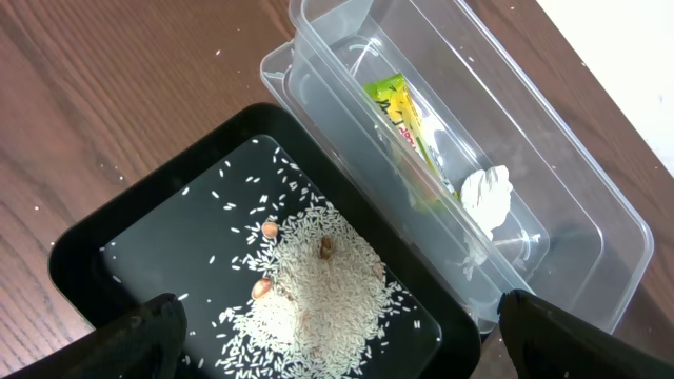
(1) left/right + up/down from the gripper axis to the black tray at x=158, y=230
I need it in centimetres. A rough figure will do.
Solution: Left by 14 cm, down by 7 cm.
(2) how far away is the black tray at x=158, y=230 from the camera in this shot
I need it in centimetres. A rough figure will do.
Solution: 26 cm.
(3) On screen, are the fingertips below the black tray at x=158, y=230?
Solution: Yes.
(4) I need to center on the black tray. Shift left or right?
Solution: Left.
